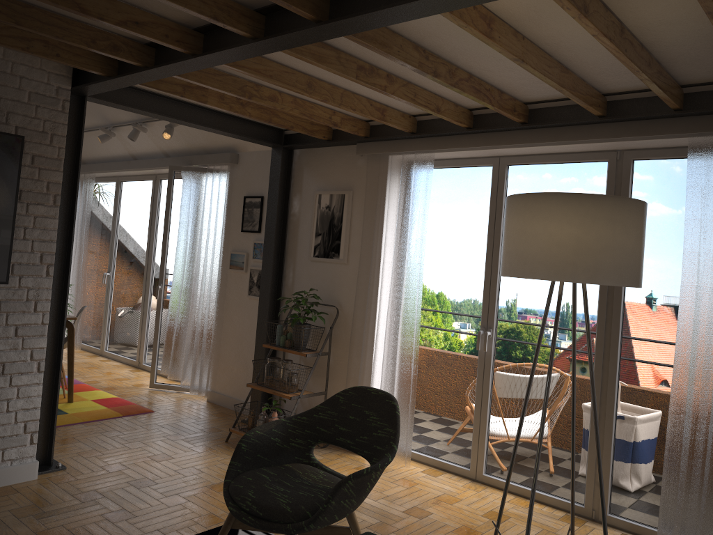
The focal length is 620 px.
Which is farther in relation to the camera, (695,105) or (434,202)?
(434,202)

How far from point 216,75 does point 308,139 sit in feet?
5.12

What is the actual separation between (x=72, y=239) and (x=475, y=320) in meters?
2.73

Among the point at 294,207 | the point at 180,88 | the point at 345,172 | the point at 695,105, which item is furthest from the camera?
the point at 294,207

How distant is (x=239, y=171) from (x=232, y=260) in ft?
2.76

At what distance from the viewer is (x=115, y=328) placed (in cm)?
757

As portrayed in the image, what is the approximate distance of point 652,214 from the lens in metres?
3.64

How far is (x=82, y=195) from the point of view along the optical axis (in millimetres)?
7750

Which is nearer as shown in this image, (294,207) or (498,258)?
(498,258)

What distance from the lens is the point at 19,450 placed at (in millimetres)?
3604

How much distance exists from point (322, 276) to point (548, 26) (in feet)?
9.57

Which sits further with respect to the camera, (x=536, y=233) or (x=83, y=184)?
(x=83, y=184)

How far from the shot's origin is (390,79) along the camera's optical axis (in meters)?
3.40

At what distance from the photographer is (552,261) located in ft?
6.32

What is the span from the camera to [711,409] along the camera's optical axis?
3.14 meters

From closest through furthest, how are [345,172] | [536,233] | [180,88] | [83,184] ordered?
1. [536,233]
2. [180,88]
3. [345,172]
4. [83,184]

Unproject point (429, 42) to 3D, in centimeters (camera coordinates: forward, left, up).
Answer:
(290, -34, 93)

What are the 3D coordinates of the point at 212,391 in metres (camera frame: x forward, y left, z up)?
(5.77, 1.35, -1.40)

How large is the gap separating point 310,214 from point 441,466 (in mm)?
2216

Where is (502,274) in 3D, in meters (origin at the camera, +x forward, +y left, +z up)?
(2.12, -0.50, -0.11)

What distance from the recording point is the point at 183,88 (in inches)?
152

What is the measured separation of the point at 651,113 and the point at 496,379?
6.42 feet

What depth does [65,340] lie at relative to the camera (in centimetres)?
581
